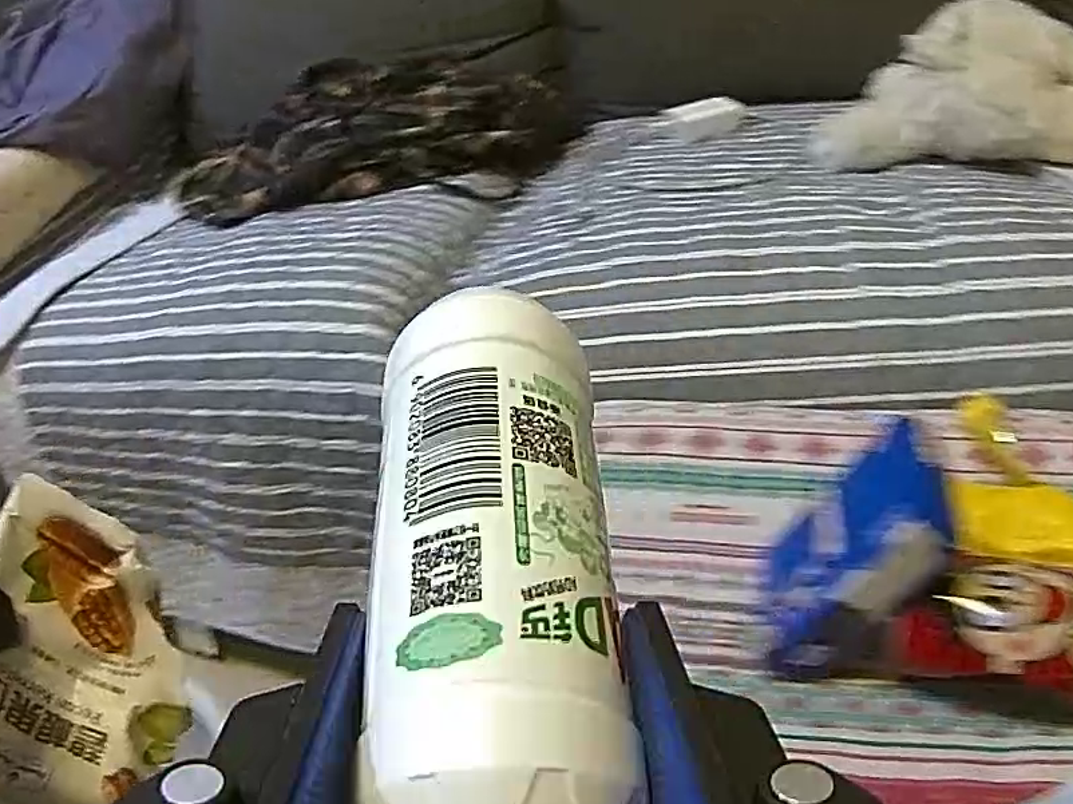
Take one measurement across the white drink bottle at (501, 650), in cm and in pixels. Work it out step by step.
Real size ≈ 3.3 cm
Opposite edges: (362, 661), (617, 641)
Size in the image = √((617 − 362)² + (661 − 641)²) = 256 px
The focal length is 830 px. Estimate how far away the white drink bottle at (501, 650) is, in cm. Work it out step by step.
Depth = focal length × real size / size in the image = 830 × 3.3 / 256 = 10.7 cm
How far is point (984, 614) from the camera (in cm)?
23.6
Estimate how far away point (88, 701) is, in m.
0.194
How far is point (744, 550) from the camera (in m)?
0.350
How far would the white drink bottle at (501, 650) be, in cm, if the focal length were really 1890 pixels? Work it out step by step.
Depth = focal length × real size / size in the image = 1890 × 3.3 / 256 = 24.4 cm
